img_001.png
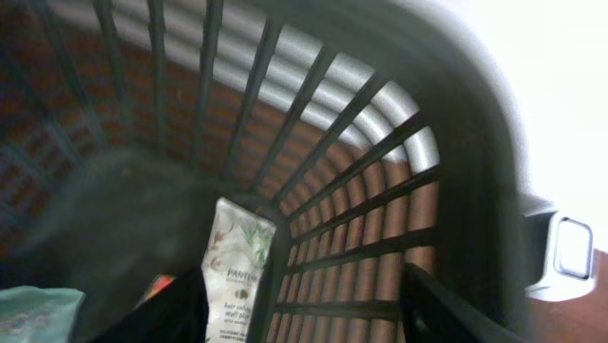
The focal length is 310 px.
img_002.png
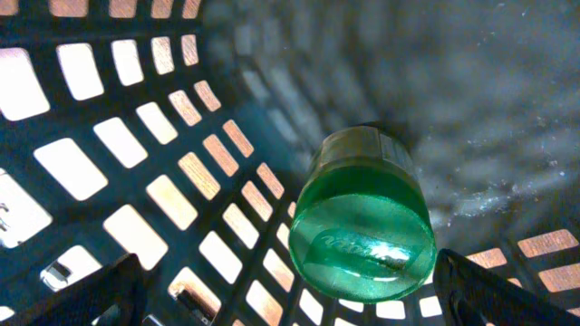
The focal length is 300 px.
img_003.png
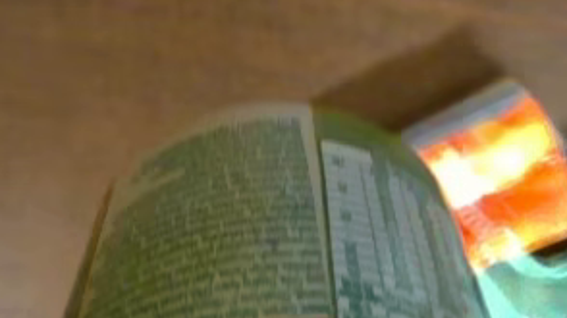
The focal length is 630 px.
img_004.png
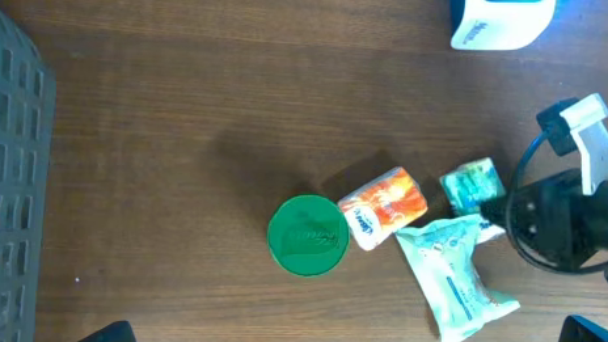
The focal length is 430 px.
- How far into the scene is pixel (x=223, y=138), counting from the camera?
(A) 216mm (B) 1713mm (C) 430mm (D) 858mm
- (C)
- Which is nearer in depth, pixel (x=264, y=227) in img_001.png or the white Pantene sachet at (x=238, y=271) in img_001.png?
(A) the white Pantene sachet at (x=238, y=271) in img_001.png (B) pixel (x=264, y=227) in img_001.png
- (A)
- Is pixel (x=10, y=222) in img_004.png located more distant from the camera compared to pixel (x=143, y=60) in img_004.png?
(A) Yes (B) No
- (B)
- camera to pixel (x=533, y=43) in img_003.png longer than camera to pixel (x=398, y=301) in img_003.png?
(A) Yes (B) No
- (A)
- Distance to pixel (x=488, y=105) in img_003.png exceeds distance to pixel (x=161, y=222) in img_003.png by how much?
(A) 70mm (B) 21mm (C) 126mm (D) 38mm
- (C)
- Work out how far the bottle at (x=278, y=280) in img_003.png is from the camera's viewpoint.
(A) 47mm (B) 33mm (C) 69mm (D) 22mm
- (C)
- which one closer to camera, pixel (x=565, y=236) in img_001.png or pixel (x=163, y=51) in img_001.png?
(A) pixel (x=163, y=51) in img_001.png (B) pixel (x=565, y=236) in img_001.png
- (A)
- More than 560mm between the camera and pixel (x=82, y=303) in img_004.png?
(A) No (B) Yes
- (A)
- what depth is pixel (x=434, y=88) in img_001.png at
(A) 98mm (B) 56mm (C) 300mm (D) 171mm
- (D)
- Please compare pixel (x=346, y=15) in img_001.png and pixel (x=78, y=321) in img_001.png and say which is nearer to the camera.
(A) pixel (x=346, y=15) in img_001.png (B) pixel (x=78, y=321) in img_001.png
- (A)
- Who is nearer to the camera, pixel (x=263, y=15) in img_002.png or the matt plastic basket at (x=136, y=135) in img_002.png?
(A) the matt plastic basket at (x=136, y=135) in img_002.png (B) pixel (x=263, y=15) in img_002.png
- (A)
